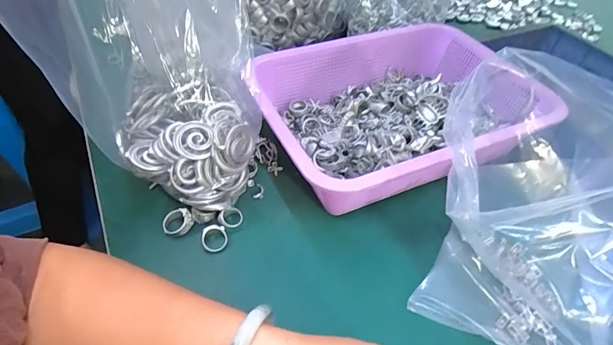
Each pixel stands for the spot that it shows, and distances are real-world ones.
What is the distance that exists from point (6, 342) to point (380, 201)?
0.314 m

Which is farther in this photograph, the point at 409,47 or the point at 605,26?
the point at 605,26

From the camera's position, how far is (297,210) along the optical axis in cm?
39.6

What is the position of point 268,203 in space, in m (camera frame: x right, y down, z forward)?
(-0.039, 0.033, 0.400)

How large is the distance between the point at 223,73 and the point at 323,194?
20.2cm

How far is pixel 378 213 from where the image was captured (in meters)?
0.394

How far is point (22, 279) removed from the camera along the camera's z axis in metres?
0.249

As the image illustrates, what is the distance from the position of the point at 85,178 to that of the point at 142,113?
0.725 m

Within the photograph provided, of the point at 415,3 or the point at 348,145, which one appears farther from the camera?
the point at 415,3

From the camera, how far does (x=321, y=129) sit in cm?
43.2

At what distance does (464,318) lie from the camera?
1.036 ft

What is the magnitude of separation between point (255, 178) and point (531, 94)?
0.319m

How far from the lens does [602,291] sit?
0.230 metres

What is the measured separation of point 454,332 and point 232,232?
212 millimetres

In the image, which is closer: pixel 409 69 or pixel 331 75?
pixel 331 75

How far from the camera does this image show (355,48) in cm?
48.3

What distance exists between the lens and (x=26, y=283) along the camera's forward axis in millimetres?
248

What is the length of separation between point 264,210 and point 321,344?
0.183 metres

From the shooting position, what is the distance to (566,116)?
15.32 inches

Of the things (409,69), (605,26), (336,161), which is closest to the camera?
(336,161)

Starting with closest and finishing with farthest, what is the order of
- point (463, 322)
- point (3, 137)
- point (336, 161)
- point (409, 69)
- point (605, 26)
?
point (463, 322) → point (336, 161) → point (409, 69) → point (605, 26) → point (3, 137)

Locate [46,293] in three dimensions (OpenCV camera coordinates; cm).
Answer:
(-16.6, 7.7, 24.4)

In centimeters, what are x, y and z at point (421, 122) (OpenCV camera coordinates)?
(13.1, -5.7, 43.4)
